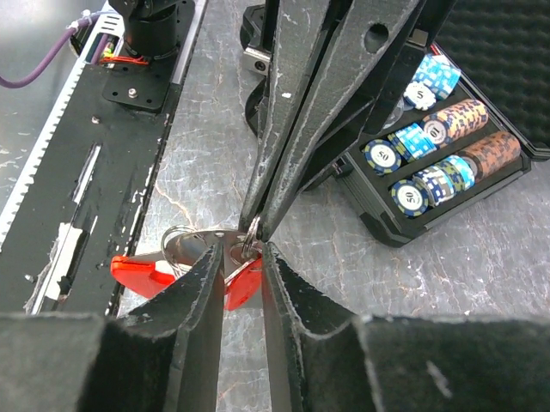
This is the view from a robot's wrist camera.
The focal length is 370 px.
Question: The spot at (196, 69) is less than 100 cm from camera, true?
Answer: yes

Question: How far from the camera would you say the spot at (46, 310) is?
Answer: 31.5 cm

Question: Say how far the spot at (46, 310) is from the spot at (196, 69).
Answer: 32.5 cm

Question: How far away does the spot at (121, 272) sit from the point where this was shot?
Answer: 17.1 cm

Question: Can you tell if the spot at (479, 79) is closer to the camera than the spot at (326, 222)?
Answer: no

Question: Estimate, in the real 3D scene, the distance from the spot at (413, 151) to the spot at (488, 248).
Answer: 15.1 cm

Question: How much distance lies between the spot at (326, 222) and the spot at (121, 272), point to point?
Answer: 27.5 cm

